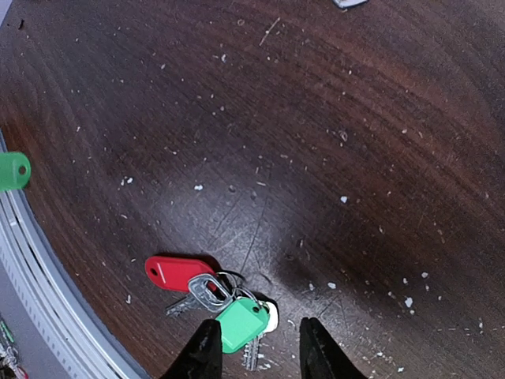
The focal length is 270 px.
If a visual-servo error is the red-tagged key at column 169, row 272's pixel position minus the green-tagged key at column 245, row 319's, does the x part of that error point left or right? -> Left
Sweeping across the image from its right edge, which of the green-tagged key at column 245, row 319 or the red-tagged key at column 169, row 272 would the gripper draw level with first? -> The green-tagged key
